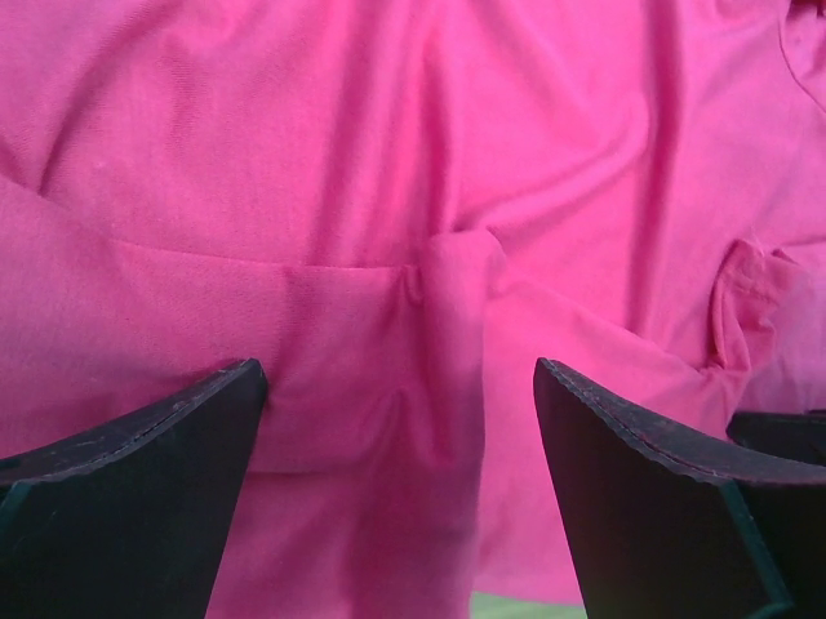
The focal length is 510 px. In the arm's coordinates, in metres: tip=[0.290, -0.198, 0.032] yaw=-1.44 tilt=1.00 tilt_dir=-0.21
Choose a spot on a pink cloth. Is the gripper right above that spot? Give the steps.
Pink cloth: at (396, 200)
Where the gripper would land: (377, 368)
Gap right in the image ≈ 0.008 m
Gap up in the image ≈ 0.055 m
Image right, in the arm's axes = (cos(yaw), sin(yaw)) = (cos(-1.44), sin(-1.44)) = (0.130, -0.991)
Image up, in the arm's axes = (-sin(yaw), cos(yaw)) = (0.991, 0.130)
Move = gap right × image right + gap up × image up = 0.008 × (0.130, -0.991) + 0.055 × (0.991, 0.130) = (0.056, -0.001) m
New position = tip + move = (0.290, -0.198) + (0.056, -0.001) = (0.346, -0.199) m
Length of the move = √(0.056² + (-0.001)²) = 0.056 m
Lined up (within 0.02 m)? 0.056 ≥ 0.02, so no
